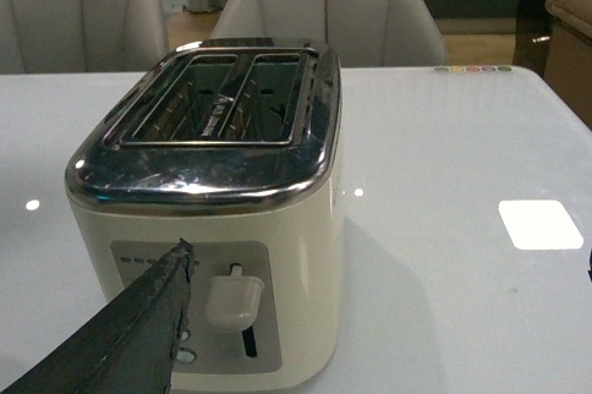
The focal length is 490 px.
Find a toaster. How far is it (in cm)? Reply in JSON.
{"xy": [217, 152], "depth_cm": 26.9}
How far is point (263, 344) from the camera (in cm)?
28.7
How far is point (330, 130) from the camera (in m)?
0.30
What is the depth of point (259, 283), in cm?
25.2
